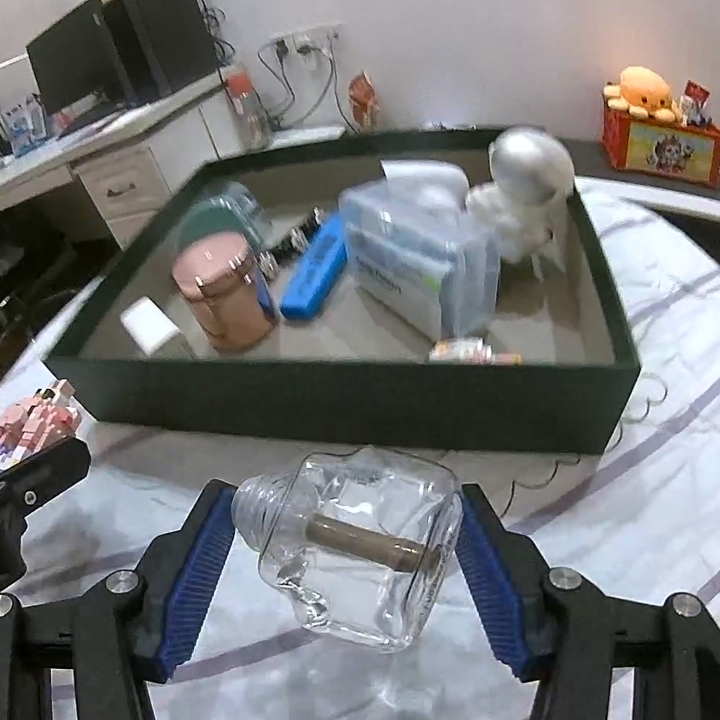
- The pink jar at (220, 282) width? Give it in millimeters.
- Roughly 42 millimeters.
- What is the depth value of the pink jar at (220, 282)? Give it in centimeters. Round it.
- Roughly 22 centimeters.
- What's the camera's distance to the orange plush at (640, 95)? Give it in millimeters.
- Roughly 721 millimeters.
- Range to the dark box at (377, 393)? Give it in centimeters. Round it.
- Roughly 16 centimeters.
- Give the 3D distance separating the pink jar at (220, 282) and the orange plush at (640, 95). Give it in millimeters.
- Roughly 1122 millimeters.
